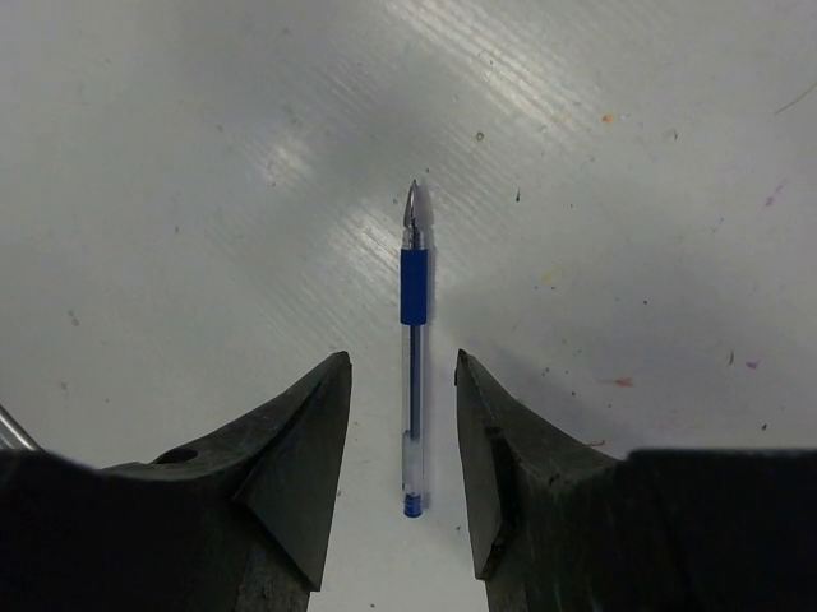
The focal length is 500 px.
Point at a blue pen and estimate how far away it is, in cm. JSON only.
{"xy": [415, 249], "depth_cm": 19.1}
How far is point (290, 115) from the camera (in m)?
0.202
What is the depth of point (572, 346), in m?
0.186
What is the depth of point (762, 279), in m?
0.164
